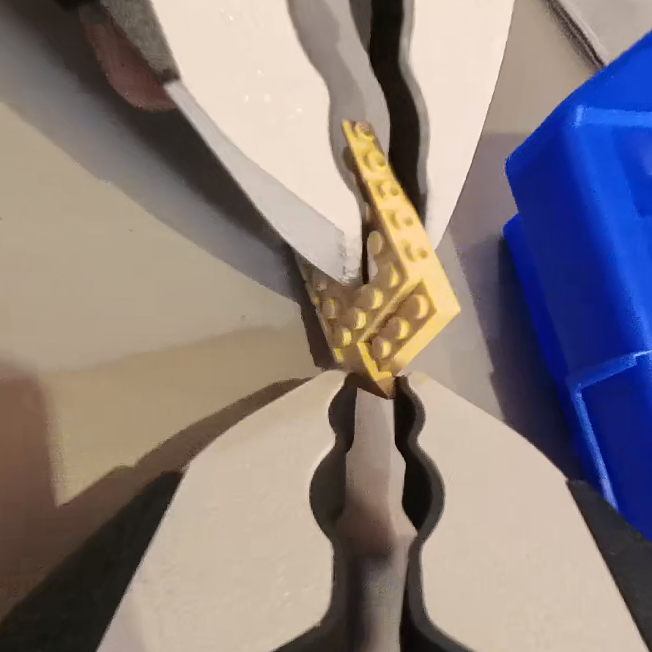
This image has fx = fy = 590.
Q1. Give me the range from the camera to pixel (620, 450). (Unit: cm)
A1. 14.0

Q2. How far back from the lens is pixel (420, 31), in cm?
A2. 11.7

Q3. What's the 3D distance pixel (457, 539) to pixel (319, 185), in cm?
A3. 7.3

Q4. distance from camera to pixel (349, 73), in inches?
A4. 7.6

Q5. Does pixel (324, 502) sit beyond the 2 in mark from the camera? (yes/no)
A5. Yes

